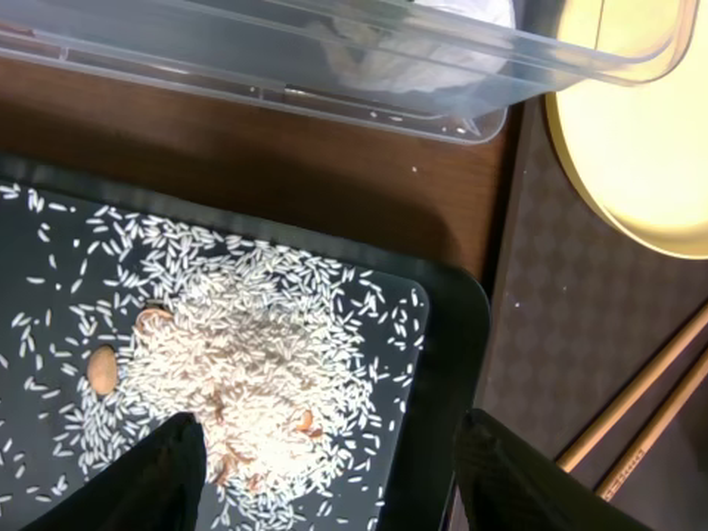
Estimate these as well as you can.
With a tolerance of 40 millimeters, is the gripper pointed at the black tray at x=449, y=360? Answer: No.
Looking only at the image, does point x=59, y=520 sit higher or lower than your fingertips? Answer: Lower.
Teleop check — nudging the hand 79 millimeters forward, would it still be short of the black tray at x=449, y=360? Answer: Yes.
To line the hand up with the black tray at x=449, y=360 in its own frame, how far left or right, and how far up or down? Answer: Right 62 millimeters, down 73 millimeters.
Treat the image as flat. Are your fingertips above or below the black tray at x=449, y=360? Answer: Below.
